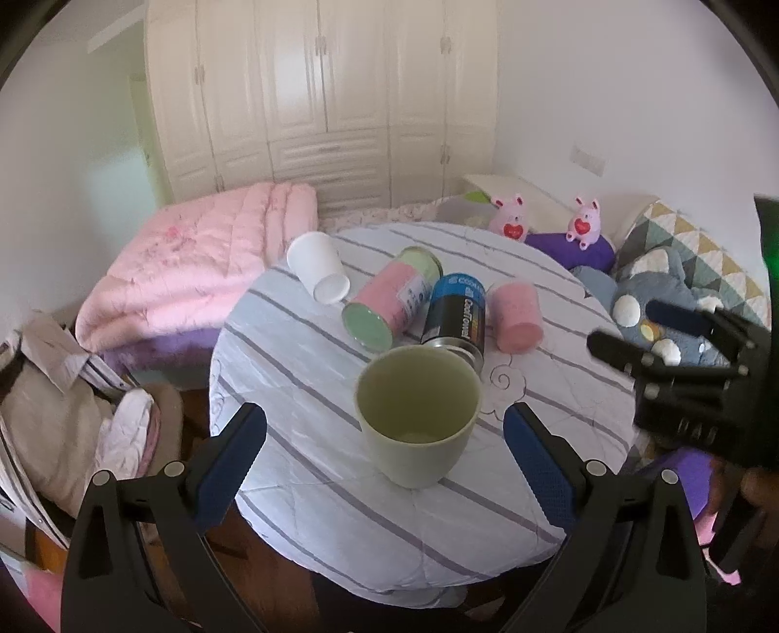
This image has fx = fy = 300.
The span of the white paper cup at (312, 255) from edge to edge is 0.06 m.
Going straight from the pink blanket at (179, 278) to the small pink cup at (515, 308) covers 0.90 m.
Relative to the camera, the white paper cup at (312, 255) sits at a depth of 0.38 m.
